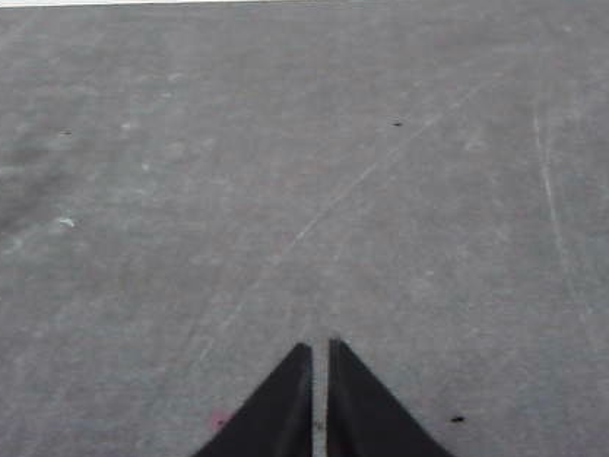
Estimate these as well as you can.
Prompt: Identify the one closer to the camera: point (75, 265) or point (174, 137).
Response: Point (75, 265).

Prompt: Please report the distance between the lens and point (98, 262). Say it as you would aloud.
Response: Thirty-three centimetres.

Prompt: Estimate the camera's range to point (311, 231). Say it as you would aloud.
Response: Thirty-five centimetres.

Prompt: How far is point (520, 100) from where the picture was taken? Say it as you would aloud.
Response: Forty-seven centimetres.

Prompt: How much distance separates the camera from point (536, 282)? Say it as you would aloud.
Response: Thirty-one centimetres.

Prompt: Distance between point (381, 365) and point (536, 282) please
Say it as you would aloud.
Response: Nine centimetres.

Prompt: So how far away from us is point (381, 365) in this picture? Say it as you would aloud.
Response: Twenty-seven centimetres.

